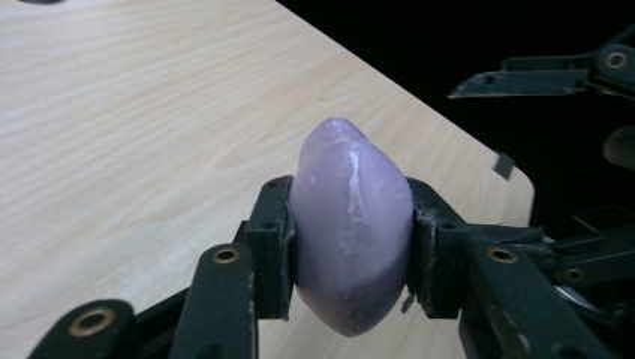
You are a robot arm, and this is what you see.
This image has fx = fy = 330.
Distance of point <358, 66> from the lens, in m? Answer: 0.442 metres
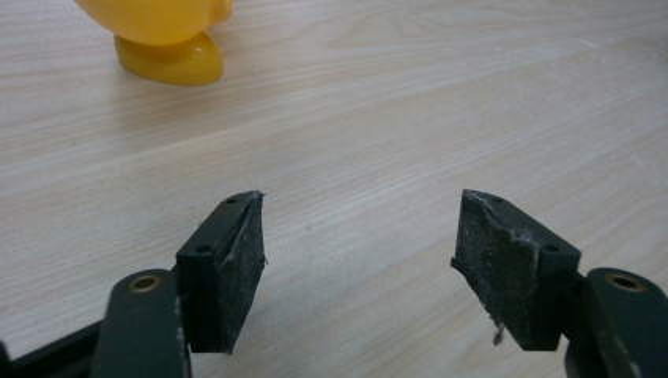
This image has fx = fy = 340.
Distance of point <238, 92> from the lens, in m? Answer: 0.173 metres
